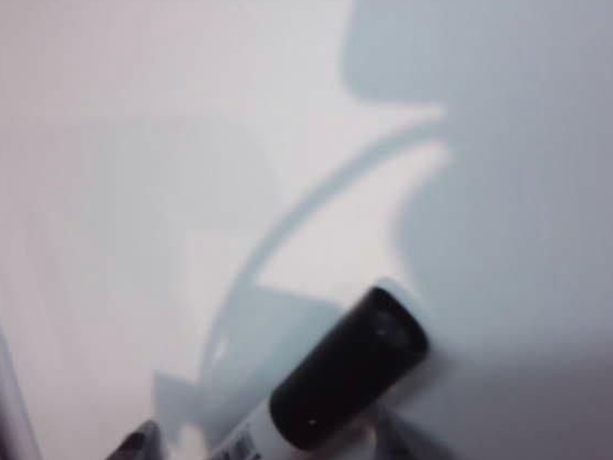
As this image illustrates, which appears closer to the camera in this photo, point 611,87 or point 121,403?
point 611,87

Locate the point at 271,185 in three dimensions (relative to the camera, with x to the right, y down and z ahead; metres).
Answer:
(-0.008, -0.010, 0.109)

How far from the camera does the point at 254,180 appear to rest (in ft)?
0.363

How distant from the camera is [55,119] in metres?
0.136

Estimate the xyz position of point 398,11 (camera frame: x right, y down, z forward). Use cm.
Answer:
(1.7, -4.0, 9.3)

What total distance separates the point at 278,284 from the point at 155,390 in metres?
0.049

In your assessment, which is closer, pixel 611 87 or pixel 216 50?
pixel 611 87

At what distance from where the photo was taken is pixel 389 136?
9.6 centimetres

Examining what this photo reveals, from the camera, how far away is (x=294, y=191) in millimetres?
106

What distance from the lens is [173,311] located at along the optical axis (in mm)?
126

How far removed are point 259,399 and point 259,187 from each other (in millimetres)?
50

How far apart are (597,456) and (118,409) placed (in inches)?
4.56

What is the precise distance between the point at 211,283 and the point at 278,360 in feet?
0.079

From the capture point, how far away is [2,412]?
0.157m

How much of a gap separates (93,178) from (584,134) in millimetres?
113

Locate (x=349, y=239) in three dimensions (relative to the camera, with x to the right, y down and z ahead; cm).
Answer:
(0.9, 0.2, 10.2)

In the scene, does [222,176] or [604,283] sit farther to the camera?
[222,176]

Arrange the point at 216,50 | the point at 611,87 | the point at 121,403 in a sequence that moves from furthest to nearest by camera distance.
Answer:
the point at 121,403 → the point at 216,50 → the point at 611,87

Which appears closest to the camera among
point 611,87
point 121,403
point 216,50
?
point 611,87

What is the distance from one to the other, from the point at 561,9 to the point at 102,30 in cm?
10.2

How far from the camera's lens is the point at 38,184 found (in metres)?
0.142

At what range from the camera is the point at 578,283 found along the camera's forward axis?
8.4cm

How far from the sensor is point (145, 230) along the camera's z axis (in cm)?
12.6
